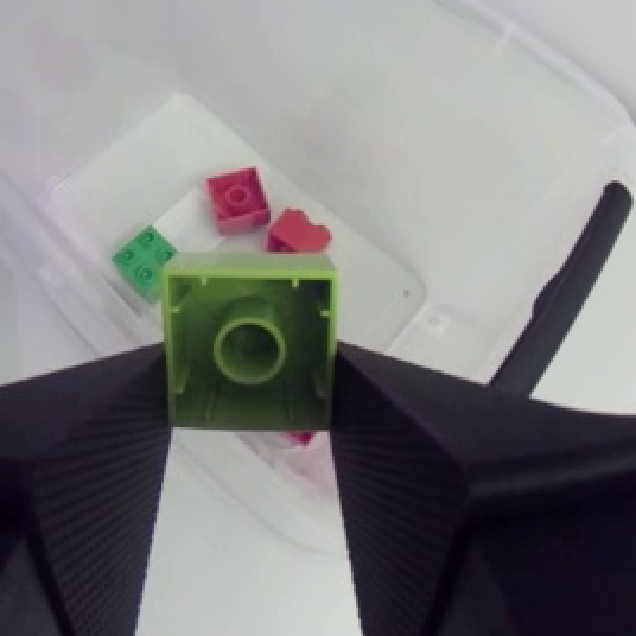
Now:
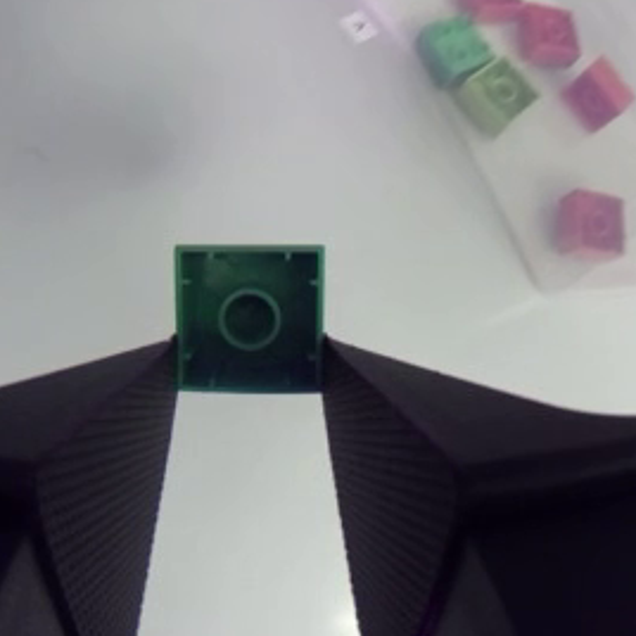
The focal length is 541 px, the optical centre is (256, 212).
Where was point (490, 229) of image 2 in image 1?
hidden
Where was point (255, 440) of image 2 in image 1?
hidden
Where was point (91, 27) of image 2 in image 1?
out of view
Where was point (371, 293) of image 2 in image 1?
hidden
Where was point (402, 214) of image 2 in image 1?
hidden
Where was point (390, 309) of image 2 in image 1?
hidden
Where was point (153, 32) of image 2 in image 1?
out of view
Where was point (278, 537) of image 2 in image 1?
out of view
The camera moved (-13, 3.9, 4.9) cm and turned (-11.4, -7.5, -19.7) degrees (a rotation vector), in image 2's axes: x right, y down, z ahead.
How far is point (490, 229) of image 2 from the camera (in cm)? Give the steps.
In image 1: hidden, so can't triangulate
Depth by eye ≈ 25.7 cm
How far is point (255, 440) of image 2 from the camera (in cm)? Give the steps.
In image 1: hidden, so can't triangulate
Depth by eye ≈ 22.9 cm
